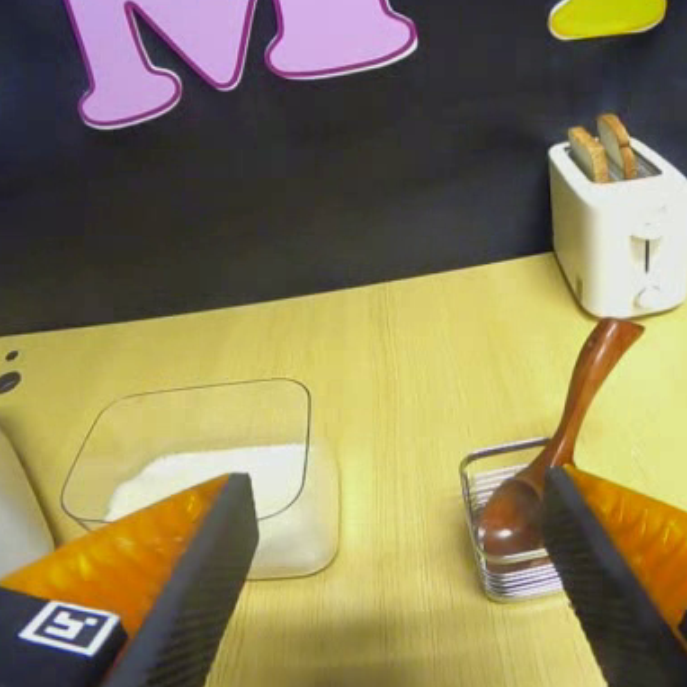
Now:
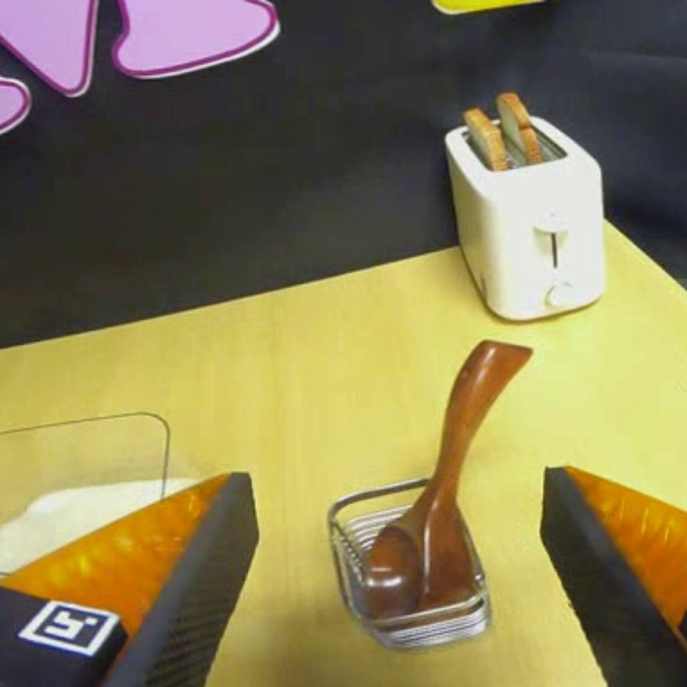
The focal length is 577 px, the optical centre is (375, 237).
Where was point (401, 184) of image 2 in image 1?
[506, 191]
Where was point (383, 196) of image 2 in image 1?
[489, 202]
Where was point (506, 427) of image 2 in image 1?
[602, 409]
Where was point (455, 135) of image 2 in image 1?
[559, 150]
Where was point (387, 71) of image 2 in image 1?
[502, 87]
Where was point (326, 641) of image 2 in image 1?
[413, 598]
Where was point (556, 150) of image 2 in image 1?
[651, 167]
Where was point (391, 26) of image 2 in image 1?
[505, 45]
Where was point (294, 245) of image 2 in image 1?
[404, 242]
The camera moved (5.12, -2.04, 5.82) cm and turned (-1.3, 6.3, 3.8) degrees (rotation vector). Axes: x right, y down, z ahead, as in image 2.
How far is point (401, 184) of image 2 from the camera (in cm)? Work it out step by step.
In image 1: (506, 191)
Lens distortion: too large to triangulate
Depth ~ 65.1 cm
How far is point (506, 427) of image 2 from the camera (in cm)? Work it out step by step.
In image 1: (602, 409)
Lens distortion: too large to triangulate
Depth ~ 43.8 cm
